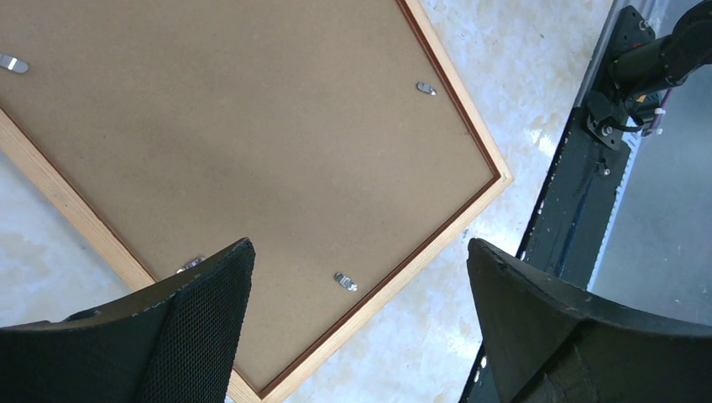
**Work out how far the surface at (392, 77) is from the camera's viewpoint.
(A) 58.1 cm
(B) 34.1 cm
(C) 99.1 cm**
B

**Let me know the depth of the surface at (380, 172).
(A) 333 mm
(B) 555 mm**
A

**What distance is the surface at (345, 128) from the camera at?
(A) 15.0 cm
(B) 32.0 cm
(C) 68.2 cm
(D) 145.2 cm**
B

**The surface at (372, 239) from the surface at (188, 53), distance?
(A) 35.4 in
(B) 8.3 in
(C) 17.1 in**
B

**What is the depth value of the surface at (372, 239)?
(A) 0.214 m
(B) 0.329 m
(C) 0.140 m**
B

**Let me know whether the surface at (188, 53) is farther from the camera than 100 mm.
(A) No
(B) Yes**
B

